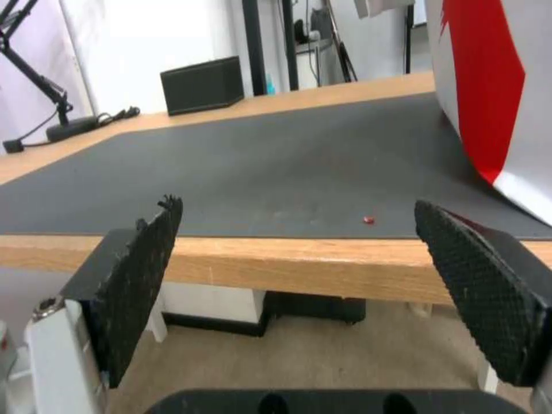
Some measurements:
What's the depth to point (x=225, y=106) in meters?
0.808 metres
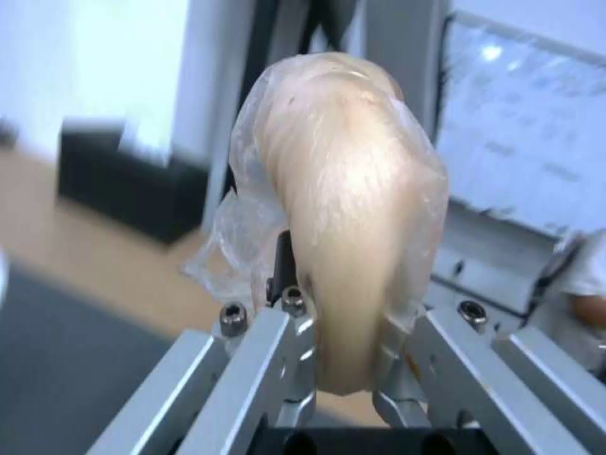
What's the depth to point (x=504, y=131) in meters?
2.403 metres
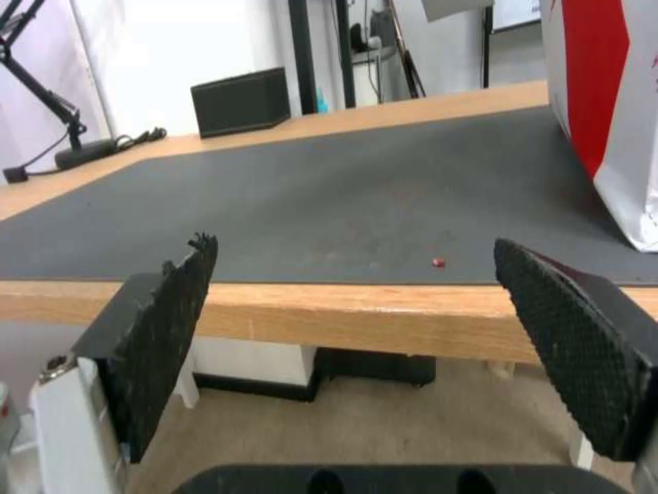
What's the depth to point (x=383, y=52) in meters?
2.381 metres
